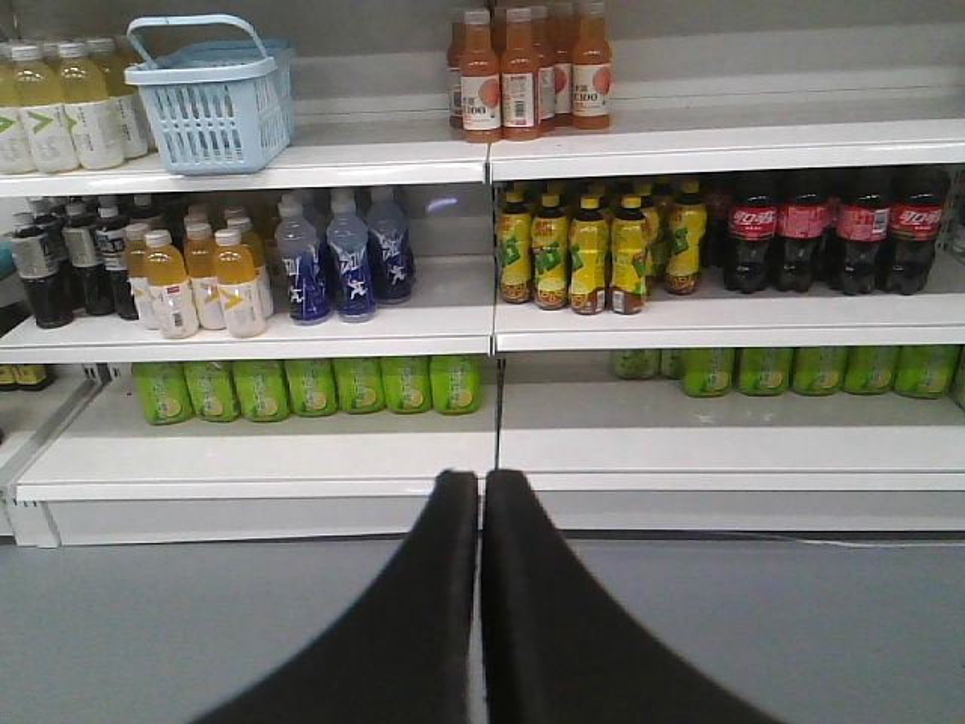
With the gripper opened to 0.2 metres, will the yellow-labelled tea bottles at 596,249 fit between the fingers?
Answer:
yes
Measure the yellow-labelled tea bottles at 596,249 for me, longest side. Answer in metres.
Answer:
approximately 0.21 metres
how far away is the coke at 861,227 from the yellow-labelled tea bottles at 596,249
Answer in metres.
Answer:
approximately 0.45 metres
